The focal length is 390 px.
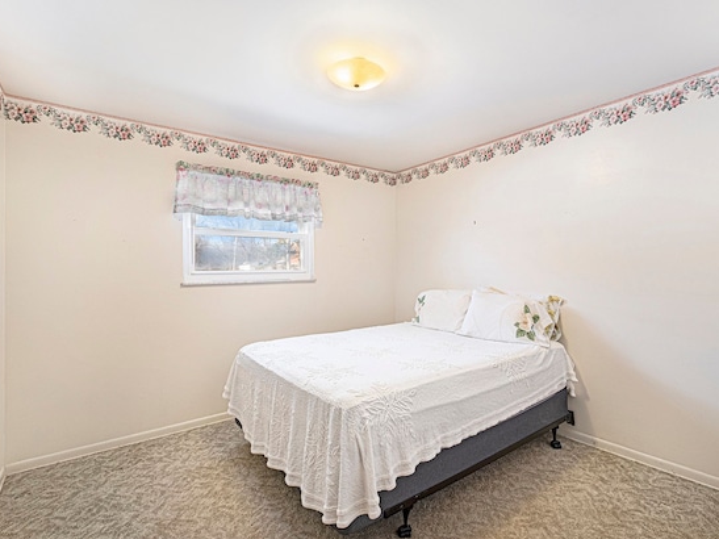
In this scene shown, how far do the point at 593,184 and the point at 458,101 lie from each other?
1.10 m

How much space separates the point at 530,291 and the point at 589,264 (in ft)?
1.53

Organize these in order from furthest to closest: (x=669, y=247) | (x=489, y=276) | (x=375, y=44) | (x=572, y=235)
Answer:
(x=489, y=276), (x=572, y=235), (x=669, y=247), (x=375, y=44)

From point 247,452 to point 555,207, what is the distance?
109 inches

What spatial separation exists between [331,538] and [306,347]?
3.51ft

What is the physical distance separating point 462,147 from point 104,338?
10.4 feet

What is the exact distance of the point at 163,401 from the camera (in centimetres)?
290

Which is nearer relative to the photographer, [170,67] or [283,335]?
[170,67]

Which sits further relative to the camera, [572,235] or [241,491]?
[572,235]

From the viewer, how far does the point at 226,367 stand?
10.4 ft

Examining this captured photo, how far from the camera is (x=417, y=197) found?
4010mm

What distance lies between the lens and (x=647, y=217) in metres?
2.36

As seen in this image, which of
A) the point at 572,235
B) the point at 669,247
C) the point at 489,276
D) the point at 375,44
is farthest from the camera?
the point at 489,276

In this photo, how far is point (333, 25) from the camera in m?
1.76

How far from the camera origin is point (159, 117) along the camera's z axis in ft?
9.00

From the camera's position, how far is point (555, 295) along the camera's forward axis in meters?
2.80

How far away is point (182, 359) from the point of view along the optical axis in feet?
9.79

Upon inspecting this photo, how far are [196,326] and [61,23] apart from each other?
201cm

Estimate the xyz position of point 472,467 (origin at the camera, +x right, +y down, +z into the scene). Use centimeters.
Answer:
(62, 108, 208)

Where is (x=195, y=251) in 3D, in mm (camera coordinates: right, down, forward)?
(-1298, -140, 3084)

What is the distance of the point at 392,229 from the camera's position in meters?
4.26

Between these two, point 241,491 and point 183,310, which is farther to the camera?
point 183,310

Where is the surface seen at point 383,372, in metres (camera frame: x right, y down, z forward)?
(0.13, 0.54, 2.03)
